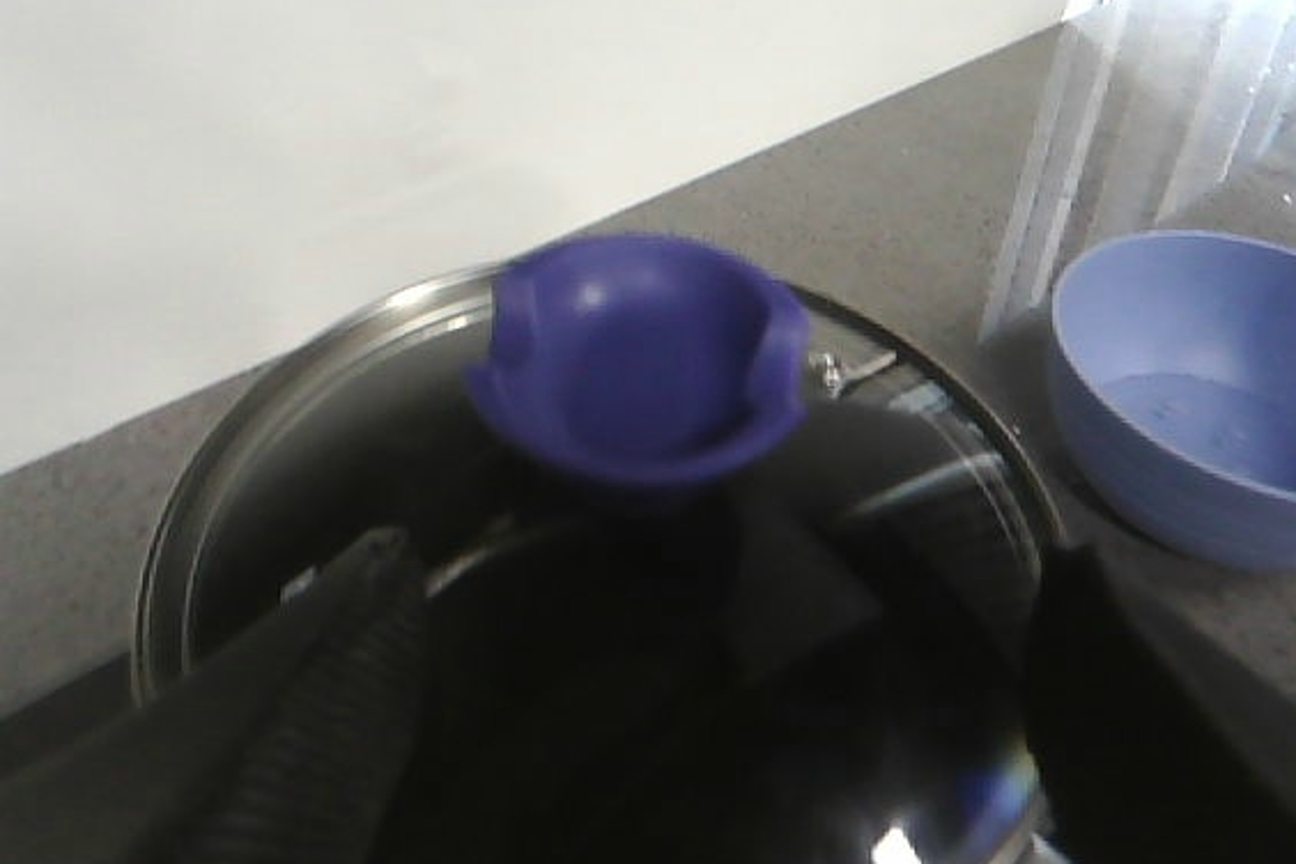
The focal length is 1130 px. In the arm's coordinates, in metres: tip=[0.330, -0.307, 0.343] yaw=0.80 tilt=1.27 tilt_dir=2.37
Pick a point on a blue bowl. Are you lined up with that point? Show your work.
Blue bowl: at (1253, 403)
Spot straight below the gripper: below the picture
Gap right in the picture ≈ 0.225 m
Gap up in the picture ≈ 0.270 m
Picture right, in the arm's axes = (cos(yaw), sin(yaw)) = (cos(0.80), sin(0.80)) = (0.697, 0.717)
Picture up, in the arm's axes = (-sin(yaw), cos(yaw)) = (-0.717, 0.697)
Move = gap right × picture right + gap up × picture up = 0.225 × (0.697, 0.717) + 0.270 × (-0.717, 0.697) = (-0.037, 0.350) m
Goal = tip + move = (0.330, -0.307) + (-0.037, 0.350) = (0.293, 0.043) m
Length of the move = √((-0.037)² + 0.350²) = 0.352 m
Lined up (within 0.02 m)? 0.352 ≥ 0.02, so no
